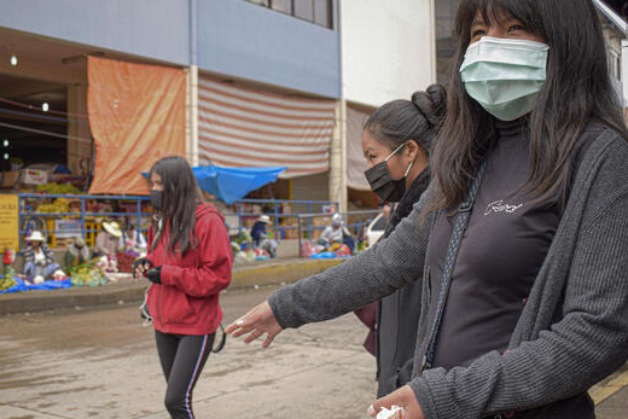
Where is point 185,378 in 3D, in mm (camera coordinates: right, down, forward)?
(-695, 913, 3743)

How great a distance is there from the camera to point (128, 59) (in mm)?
17506

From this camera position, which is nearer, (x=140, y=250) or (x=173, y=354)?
(x=173, y=354)

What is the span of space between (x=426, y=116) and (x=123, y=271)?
13654 millimetres

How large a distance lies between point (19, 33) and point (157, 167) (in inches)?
487

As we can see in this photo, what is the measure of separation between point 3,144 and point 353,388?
23.3m

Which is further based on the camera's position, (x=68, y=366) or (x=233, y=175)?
(x=233, y=175)

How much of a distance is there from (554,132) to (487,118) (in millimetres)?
241

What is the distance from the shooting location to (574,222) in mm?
1412

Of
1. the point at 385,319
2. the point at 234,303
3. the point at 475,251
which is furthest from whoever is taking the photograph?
the point at 234,303

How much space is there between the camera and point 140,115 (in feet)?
56.5

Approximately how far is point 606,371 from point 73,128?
63.6 feet

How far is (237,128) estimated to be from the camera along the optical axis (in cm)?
2033

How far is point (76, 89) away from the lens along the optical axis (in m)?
19.4

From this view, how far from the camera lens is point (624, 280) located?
53.5 inches

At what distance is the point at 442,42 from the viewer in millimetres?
30655

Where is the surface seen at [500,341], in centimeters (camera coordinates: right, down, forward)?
(39, 28, 149)

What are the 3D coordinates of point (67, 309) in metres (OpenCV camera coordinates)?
(-4.23, 1.72, 11.80)

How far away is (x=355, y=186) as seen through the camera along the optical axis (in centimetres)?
2420

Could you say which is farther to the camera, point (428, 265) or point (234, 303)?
point (234, 303)

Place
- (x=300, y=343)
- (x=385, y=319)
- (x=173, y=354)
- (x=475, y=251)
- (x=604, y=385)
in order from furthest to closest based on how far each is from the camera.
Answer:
(x=300, y=343) → (x=604, y=385) → (x=173, y=354) → (x=385, y=319) → (x=475, y=251)

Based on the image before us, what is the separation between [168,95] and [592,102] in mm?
17125

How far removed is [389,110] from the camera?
8.87ft
